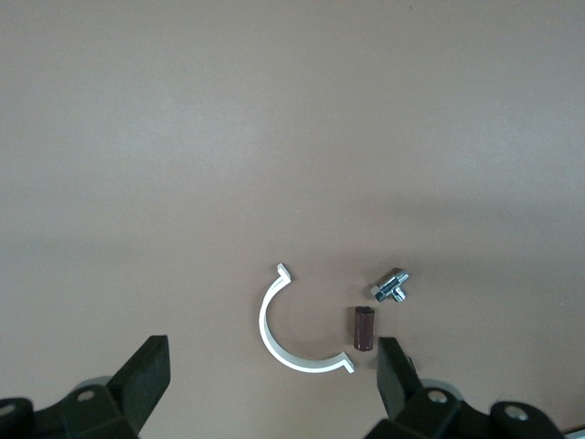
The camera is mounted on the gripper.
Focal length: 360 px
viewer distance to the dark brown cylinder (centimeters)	52.4
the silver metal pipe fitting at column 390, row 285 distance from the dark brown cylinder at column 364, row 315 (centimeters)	5.9
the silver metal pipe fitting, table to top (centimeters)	1.9
